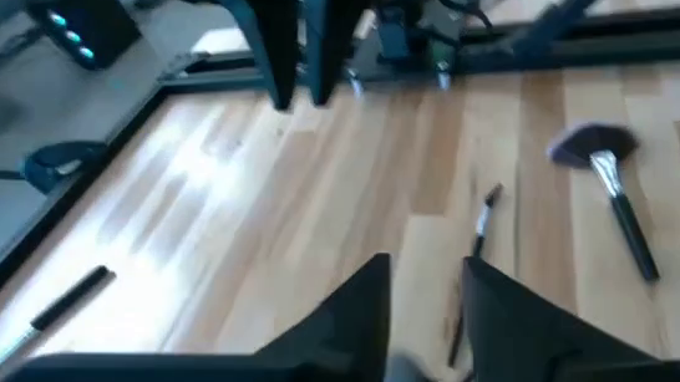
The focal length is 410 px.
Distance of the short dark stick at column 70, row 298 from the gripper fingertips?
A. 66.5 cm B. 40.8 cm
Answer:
B
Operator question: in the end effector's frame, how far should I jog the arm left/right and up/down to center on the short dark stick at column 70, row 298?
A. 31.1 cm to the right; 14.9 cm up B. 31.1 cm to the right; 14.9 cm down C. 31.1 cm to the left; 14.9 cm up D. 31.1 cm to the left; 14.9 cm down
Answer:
D
